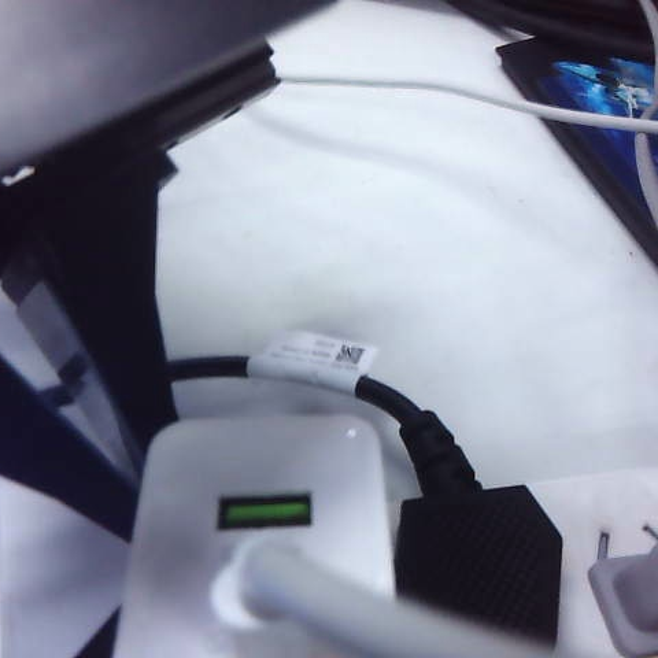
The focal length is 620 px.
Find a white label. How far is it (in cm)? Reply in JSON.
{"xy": [326, 362], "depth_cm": 18.2}
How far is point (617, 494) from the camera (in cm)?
18.6
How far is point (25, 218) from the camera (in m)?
0.104
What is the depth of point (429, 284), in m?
0.230
